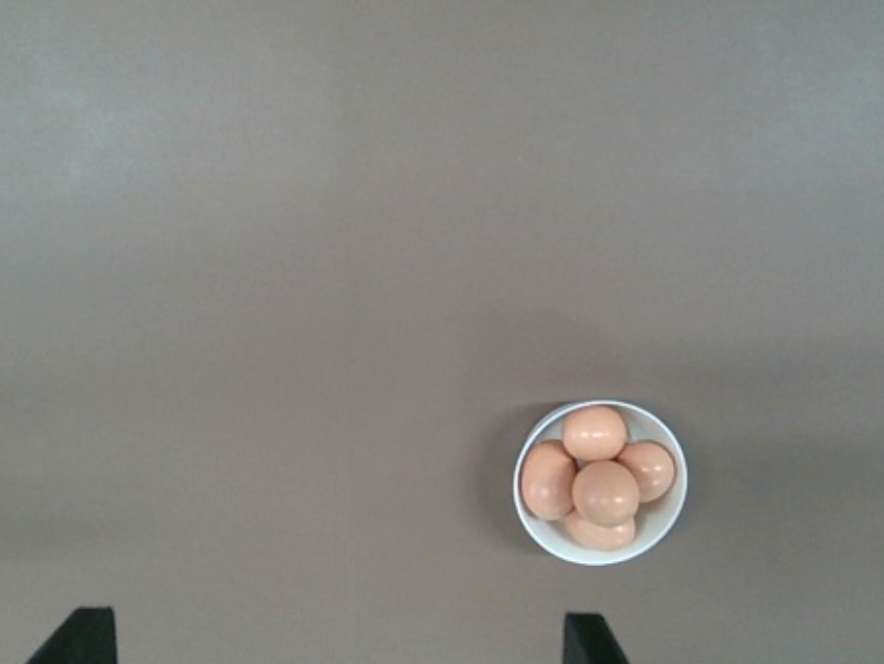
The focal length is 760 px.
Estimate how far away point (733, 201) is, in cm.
52.9
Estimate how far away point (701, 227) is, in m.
0.533
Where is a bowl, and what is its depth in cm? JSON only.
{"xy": [656, 517], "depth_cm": 52.9}
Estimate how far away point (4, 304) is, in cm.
55.1
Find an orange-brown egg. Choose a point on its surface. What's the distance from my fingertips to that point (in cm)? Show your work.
Where the fingertips would meet: at (346, 629), depth ≈ 16.4 cm
Orange-brown egg: at (603, 491), depth ≈ 49.2 cm
Ahead = object depth - fingertip depth = 49.2 - 16.4 = 32.8 cm
Right of the fingertips ≈ 14.4 cm
Down from the fingertips ≈ 3.0 cm
Straight-line distance = √(ahead² + right² + down²) = √(32.8² + 14.4² + 3.0²) = 35.9 cm
